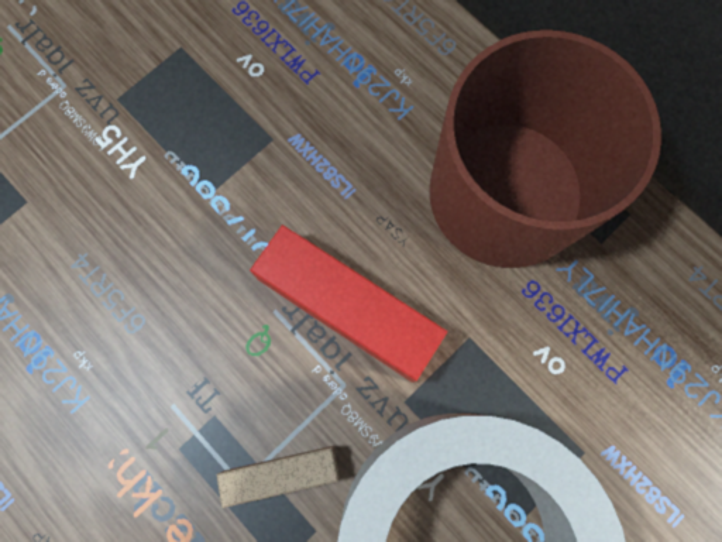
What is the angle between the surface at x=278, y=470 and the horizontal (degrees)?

1 deg.

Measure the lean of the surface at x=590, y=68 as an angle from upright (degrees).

1 deg.

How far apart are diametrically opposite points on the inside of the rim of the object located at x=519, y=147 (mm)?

78 mm.

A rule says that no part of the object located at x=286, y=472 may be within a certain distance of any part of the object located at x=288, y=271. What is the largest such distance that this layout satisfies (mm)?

45 mm.

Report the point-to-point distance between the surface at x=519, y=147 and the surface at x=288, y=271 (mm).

139 mm.

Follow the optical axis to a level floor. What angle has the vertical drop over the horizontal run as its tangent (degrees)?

78 deg.

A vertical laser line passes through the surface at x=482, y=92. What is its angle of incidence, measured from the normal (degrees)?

89 deg.

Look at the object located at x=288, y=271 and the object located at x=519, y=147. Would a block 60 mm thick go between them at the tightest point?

No.

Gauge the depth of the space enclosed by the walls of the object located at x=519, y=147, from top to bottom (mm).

75 mm.

